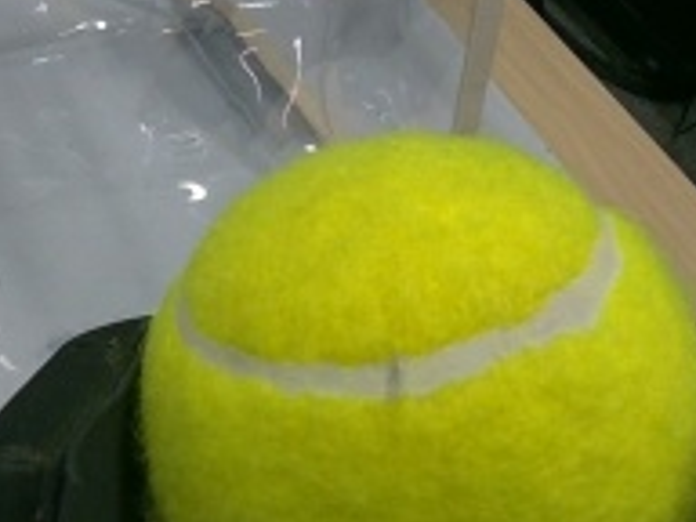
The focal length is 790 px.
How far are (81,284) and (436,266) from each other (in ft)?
0.91

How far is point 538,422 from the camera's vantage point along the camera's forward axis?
65mm

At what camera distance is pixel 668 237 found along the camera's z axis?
0.44 meters

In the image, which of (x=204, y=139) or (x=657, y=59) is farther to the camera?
(x=657, y=59)

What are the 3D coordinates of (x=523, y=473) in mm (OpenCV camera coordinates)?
(15, 18, 64)

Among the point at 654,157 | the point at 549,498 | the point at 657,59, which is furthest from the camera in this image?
the point at 657,59

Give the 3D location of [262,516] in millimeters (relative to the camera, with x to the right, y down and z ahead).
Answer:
(-8, 23, 68)

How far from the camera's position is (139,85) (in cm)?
40.0

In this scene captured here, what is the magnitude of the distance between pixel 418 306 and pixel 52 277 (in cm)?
28.4

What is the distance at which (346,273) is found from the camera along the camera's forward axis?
70 mm

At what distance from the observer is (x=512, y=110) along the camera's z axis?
17.75 inches

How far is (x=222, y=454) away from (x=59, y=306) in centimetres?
26.3

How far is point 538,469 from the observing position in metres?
0.06

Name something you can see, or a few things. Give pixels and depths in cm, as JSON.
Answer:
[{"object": "bag", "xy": [30, 125], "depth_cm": 36.9}, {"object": "ball", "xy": [425, 418], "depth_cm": 6.4}]

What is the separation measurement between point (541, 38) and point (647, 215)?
0.15 m

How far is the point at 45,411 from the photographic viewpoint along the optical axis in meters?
0.07

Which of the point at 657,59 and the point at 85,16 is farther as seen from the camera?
the point at 657,59

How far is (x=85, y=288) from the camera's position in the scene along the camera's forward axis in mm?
321
